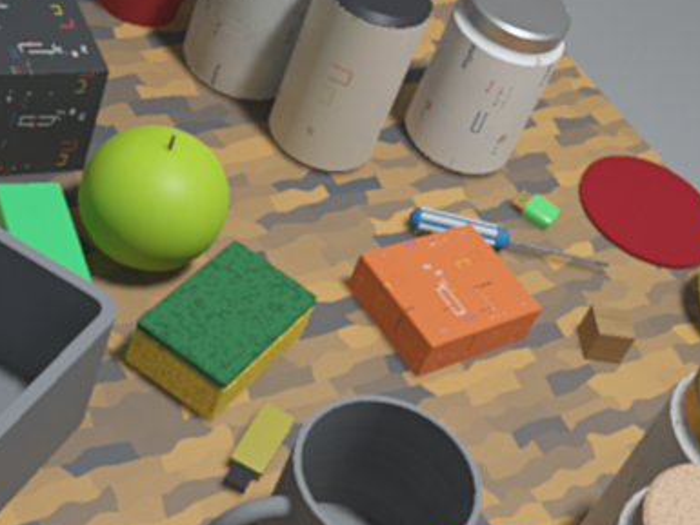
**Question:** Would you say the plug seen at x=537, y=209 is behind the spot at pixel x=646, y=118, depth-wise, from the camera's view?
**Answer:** No.

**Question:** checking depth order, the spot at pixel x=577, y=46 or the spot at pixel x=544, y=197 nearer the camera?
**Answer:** The spot at pixel x=544, y=197.

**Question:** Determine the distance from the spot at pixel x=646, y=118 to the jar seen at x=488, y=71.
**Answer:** About 143.6 centimeters.

